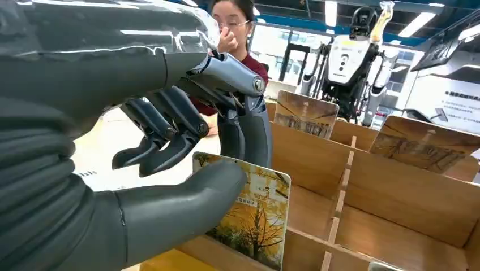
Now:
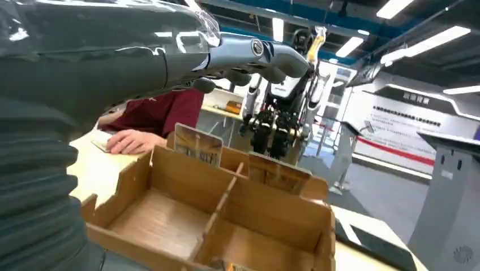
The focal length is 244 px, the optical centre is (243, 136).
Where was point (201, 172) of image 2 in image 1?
[308, 146]
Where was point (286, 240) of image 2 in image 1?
[421, 230]
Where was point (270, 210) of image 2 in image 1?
[399, 191]
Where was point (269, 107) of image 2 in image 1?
[326, 95]
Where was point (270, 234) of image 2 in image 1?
[397, 221]
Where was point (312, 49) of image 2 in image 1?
[375, 29]
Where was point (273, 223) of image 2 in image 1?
[402, 208]
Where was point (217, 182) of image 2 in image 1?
[329, 157]
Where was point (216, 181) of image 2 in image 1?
[328, 156]
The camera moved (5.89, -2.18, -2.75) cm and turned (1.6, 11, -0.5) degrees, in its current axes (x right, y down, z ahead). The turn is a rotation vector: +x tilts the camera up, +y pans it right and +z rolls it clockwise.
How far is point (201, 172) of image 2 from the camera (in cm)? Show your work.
Match in image 1: (308, 146)
Lens distortion: small
Corrected for the turn = (308, 146) rotated by (-1.6, -11, 0.5) degrees = (260, 153)
Disparity in x = 260 - 201 = 59 px
Pixels from centre = 260 - 243 = 17 px
Depth = (focal length * move right - pixels from centre * move ahead) / disparity = (244 * 5.89 - 17 * (-2.75)) / 59 = (1437.16 - (-46.75)) / 59 = 1483.91 / 59 = 25.2 cm
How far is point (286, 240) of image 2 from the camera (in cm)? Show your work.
Match in image 1: (421, 230)
Lens distortion: small
Corrected for the turn = (421, 230) rotated by (-1.6, -11, 0.5) degrees = (358, 228)
Disparity in x = 358 - 286 = 72 px
Pixels from centre = 358 - 243 = 115 px
Depth = (focal length * move right - pixels from centre * move ahead) / disparity = (244 * 5.89 - 115 * (-2.75)) / 72 = (1437.16 - (-316.25)) / 72 = 1753.41 / 72 = 24.4 cm
